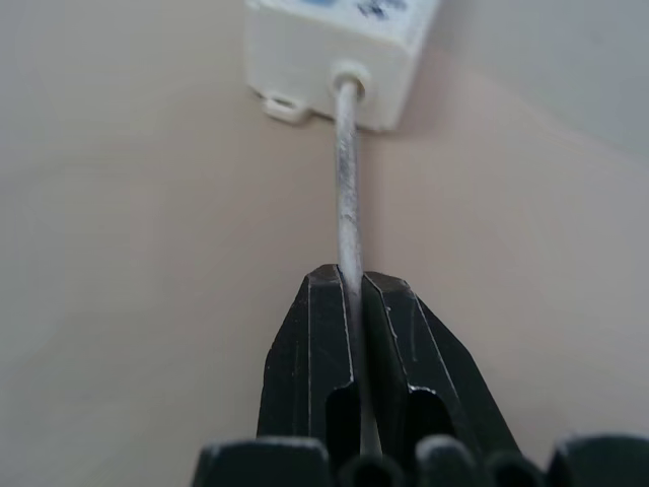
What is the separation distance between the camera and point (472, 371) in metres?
0.064

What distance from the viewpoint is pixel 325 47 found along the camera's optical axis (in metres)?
0.125

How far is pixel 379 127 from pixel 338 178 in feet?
0.142

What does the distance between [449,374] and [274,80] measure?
113 mm

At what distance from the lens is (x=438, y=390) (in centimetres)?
6.1

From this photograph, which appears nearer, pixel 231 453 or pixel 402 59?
pixel 231 453

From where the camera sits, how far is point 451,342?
0.224 feet

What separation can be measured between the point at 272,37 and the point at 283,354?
3.79 inches

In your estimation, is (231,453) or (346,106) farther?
(346,106)

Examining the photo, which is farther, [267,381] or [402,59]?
[402,59]

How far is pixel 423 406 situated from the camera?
61 millimetres

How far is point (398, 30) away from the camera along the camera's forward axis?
121 mm

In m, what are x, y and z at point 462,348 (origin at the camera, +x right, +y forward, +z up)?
(0.024, 0.068, -0.018)

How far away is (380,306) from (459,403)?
2.1 cm

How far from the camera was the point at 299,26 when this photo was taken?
0.393ft

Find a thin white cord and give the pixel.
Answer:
(347, 193)

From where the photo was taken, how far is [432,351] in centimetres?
6.6

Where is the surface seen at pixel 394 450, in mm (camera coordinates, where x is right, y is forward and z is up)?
(12, 65, -34)
